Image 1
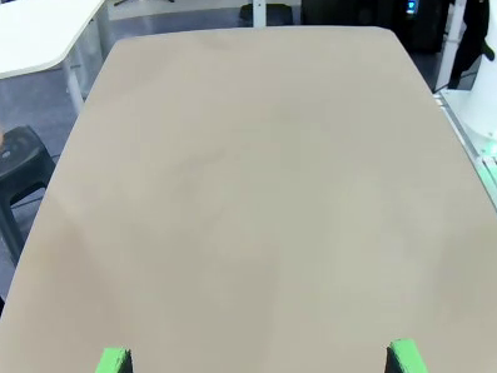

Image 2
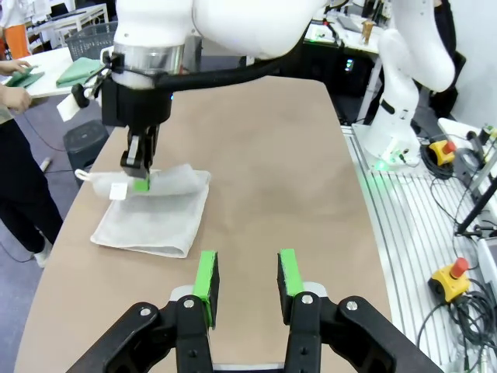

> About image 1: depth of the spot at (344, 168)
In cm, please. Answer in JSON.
{"answer_cm": 59.8}
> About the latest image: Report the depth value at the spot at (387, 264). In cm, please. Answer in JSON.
{"answer_cm": 60.4}
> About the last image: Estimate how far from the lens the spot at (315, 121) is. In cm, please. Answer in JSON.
{"answer_cm": 72.7}
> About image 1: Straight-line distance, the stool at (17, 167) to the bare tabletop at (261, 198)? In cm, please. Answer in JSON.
{"answer_cm": 115.4}
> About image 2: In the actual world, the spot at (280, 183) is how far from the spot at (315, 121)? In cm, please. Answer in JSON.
{"answer_cm": 26.1}
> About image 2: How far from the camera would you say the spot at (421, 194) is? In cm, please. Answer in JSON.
{"answer_cm": 76.4}
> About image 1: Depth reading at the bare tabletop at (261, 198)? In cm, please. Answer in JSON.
{"answer_cm": 56.2}
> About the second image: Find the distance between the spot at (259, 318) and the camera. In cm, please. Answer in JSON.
{"answer_cm": 38.3}
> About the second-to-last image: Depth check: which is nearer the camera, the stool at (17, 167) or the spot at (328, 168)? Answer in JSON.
{"answer": "spot at (328, 168)"}
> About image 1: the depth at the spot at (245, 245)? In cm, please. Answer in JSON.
{"answer_cm": 50.7}
